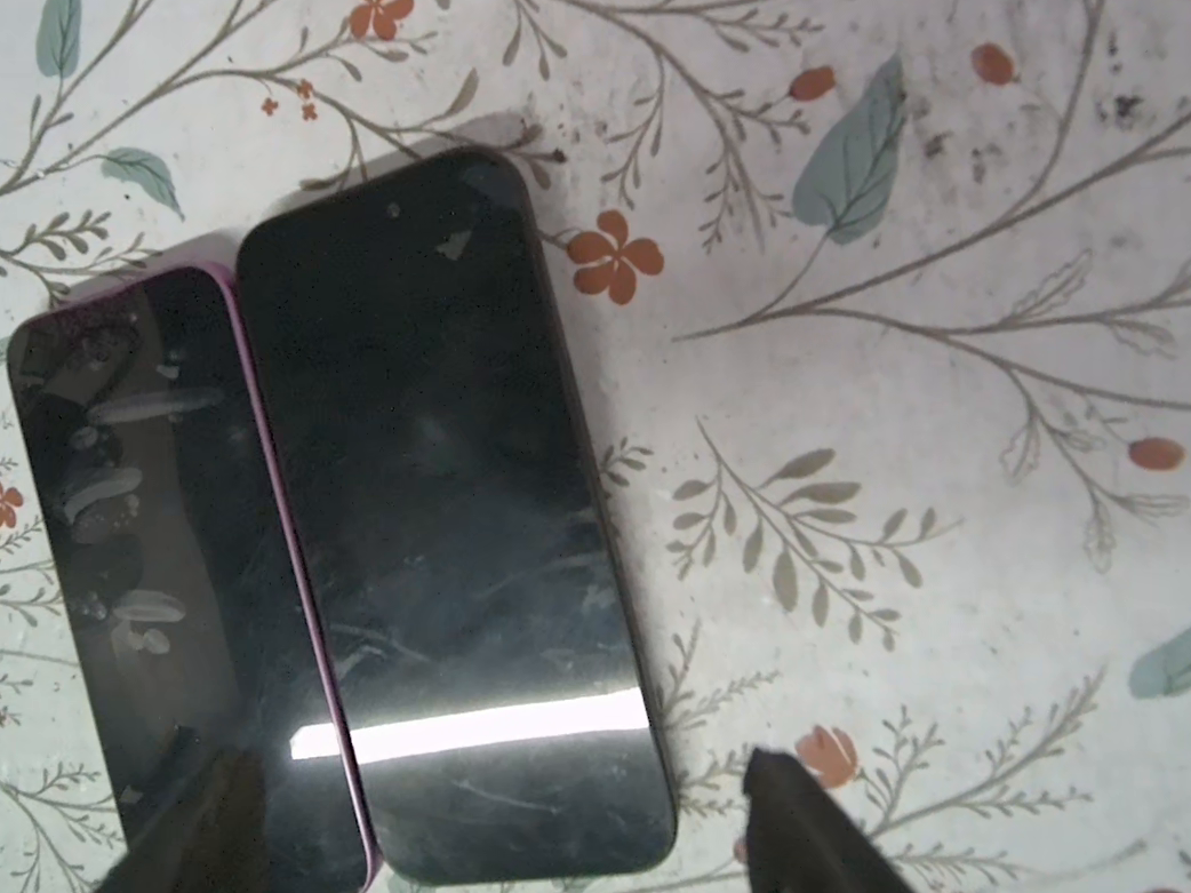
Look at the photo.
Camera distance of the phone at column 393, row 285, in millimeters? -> about 164 millimeters
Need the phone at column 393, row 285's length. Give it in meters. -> about 0.144 meters
